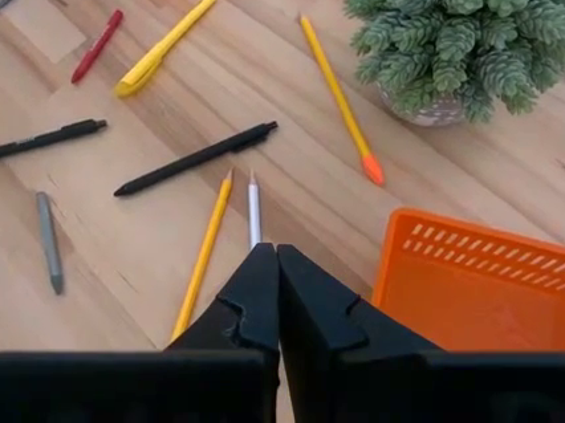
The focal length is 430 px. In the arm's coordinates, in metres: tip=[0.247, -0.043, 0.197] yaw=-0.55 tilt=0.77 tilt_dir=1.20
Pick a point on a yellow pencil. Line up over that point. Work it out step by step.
Yellow pencil: at (206, 249)
Spot straight below the gripper: (304, 327)
Offset right in the image: about -0.069 m
Offset up in the image: about 0.056 m
Image right, in the arm's axes = (cos(yaw), sin(yaw)) = (cos(-0.55), sin(-0.55)) = (0.853, -0.523)
Image up, in the arm's axes = (-sin(yaw), cos(yaw)) = (0.523, 0.853)
Move = offset right * image right + offset up * image up = -0.069 * (0.853, -0.523) + 0.056 * (0.523, 0.853) = (-0.030, 0.084) m
Target = tip + move = (0.247, -0.043) + (-0.030, 0.084) = (0.217, 0.041) m
Distance to move = sqrt((-0.030)^2 + 0.084^2) = 0.089 m
Lined up before the move (within 0.02 m)? 0.089 >= 0.02, so no
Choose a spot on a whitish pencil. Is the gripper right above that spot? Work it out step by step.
Whitish pencil: at (252, 208)
Spot straight below the gripper: (304, 327)
Offset right in the image: about -0.034 m
Offset up in the image: about 0.087 m
Image right, in the arm's axes = (cos(yaw), sin(yaw)) = (cos(-0.55), sin(-0.55)) = (0.853, -0.523)
Image up, in the arm's axes = (-sin(yaw), cos(yaw)) = (0.523, 0.853)
Move = offset right * image right + offset up * image up = -0.034 * (0.853, -0.523) + 0.087 * (0.523, 0.853) = (0.016, 0.092) m
Target = tip + move = (0.247, -0.043) + (0.016, 0.092) = (0.263, 0.049) m
Distance to move = sqrt(0.016^2 + 0.092^2) = 0.093 m
Lined up (within 0.02 m)? 0.093 >= 0.02, so no
